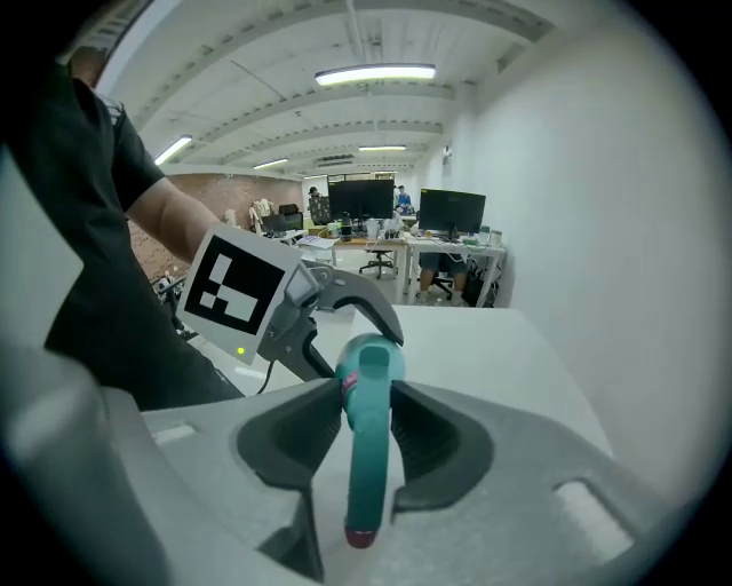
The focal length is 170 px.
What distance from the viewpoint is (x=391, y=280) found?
2487 millimetres

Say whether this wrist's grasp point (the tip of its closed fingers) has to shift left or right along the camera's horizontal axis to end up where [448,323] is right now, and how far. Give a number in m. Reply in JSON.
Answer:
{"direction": "right", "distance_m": 0.248}

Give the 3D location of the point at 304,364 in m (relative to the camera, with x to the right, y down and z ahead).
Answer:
(-0.062, 0.068, 0.159)

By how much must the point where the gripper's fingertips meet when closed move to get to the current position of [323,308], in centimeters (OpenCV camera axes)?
(-3.5, -4.1, 5.2)

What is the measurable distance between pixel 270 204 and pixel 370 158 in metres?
3.642

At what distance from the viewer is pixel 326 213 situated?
168.9 centimetres

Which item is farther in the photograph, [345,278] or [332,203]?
[332,203]

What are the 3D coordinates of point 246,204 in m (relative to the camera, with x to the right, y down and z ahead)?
(-3.844, -2.900, 4.451)

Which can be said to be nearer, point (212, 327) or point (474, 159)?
point (212, 327)

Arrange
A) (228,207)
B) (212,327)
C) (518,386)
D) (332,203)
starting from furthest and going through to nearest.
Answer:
(228,207) > (332,203) > (518,386) > (212,327)

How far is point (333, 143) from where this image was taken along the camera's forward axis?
3813mm

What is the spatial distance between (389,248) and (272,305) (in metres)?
1.389

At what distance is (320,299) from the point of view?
0.154m

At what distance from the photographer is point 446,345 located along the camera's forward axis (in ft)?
1.348

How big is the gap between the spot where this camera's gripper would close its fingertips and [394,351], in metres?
0.079

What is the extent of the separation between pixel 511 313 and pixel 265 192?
6.844m

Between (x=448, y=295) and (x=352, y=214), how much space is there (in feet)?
4.888

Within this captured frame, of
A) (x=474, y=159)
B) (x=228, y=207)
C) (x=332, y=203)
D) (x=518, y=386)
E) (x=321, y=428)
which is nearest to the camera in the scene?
(x=321, y=428)

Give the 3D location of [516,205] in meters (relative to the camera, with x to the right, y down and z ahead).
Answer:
(1.330, -0.808, 1.159)

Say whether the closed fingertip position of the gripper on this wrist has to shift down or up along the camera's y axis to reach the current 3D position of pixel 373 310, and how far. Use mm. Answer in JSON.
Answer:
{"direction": "up", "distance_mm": 37}

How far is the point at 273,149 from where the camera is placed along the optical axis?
349.0 centimetres

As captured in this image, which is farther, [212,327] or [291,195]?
[291,195]

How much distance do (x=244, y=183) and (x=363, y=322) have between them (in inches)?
252.50

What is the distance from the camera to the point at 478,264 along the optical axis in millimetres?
1641

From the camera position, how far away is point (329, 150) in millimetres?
4142

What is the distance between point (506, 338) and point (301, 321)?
0.539 m

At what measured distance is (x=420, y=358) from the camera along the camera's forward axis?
380mm
